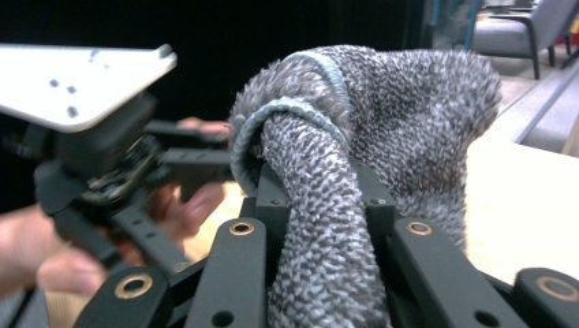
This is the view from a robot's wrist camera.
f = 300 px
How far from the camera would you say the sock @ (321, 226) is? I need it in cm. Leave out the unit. 6.8
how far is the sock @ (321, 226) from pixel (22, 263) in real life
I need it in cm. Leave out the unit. 22.4
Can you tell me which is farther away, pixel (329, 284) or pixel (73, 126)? pixel (73, 126)
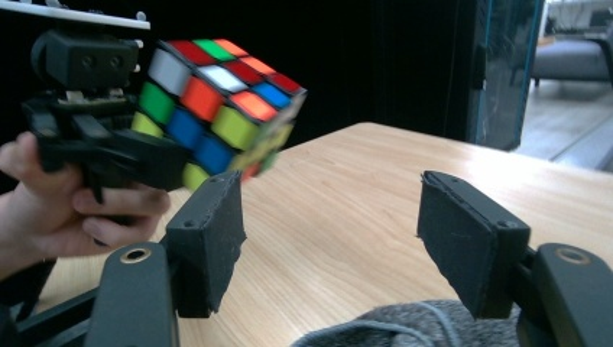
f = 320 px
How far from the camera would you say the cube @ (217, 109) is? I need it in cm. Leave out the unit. 13.3
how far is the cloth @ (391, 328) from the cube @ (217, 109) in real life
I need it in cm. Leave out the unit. 14.9
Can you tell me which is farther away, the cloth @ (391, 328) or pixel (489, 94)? pixel (489, 94)
